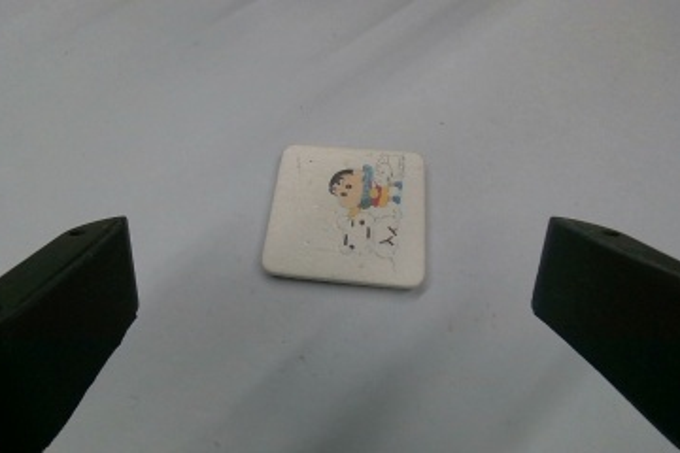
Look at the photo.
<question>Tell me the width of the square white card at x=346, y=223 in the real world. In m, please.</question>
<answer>0.059</answer>
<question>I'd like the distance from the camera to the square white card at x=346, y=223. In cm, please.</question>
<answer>16.0</answer>
